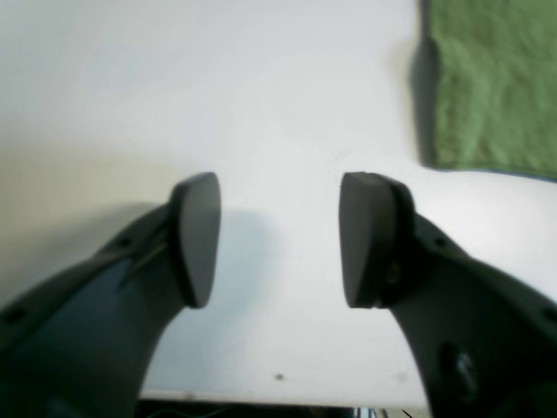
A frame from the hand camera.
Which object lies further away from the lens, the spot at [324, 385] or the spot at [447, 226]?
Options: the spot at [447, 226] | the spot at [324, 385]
the spot at [447, 226]
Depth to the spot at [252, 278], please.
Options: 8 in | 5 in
5 in
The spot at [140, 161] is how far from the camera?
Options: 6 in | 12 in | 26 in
6 in
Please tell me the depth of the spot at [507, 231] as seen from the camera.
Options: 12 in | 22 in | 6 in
6 in
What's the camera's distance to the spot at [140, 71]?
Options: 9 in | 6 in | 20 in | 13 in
6 in
